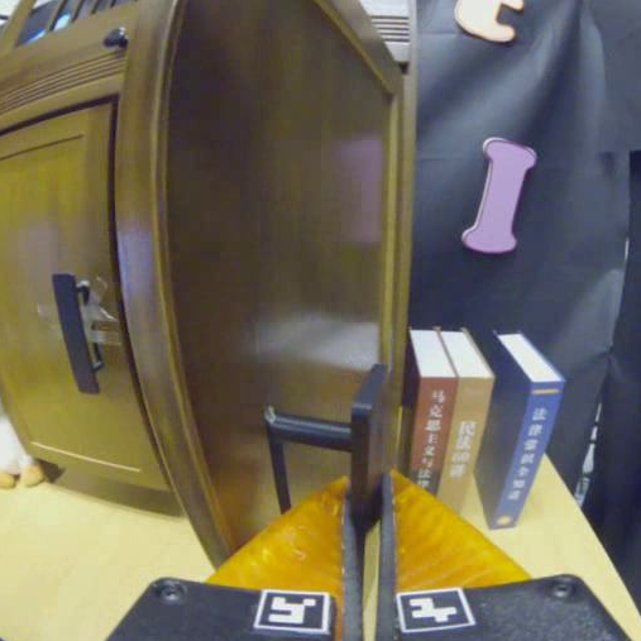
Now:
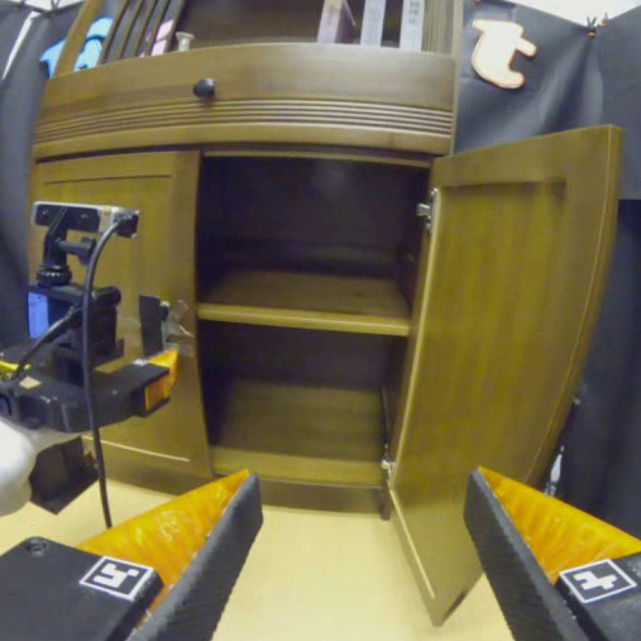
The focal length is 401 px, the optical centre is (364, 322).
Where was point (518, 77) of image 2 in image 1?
[508, 31]
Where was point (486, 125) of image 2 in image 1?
[480, 79]
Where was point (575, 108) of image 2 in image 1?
[575, 60]
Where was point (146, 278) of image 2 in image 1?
[64, 256]
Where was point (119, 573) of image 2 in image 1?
on the gripper
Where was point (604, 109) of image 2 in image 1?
[606, 60]
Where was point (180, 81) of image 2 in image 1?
[95, 39]
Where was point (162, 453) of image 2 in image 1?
[113, 462]
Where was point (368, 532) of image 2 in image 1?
hidden
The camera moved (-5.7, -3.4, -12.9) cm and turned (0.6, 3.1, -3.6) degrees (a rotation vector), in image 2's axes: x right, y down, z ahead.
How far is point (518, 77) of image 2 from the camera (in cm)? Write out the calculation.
Same point in image 1: (508, 31)
Lens distortion: too large to triangulate
Depth ~ 85.4 cm
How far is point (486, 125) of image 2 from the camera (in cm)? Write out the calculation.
Same point in image 1: (480, 79)
Lens distortion: too large to triangulate
Depth ~ 89.1 cm
